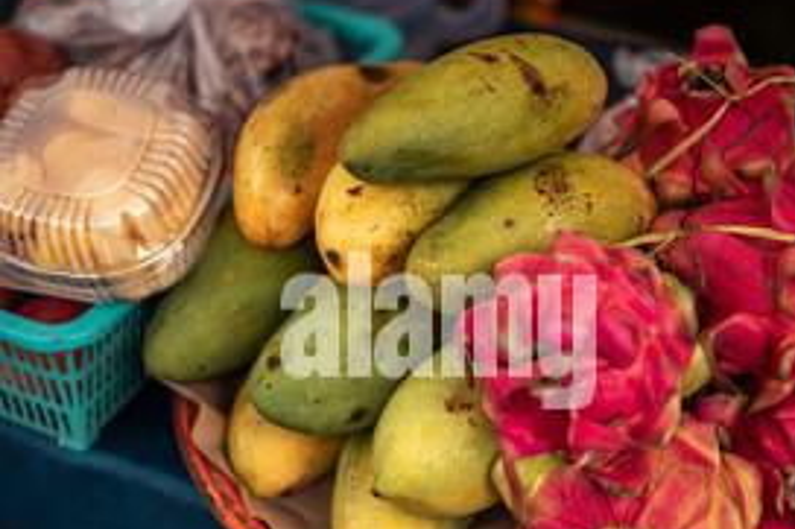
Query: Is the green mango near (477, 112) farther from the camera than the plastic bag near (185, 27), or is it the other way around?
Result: The plastic bag.
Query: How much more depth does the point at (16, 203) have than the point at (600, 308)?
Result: 163 mm.
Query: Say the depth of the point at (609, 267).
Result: 832 mm.
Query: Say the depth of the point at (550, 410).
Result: 837 mm.
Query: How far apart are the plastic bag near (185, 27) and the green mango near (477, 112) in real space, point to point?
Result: 357 mm.
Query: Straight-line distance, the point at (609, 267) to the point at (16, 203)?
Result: 316 mm.
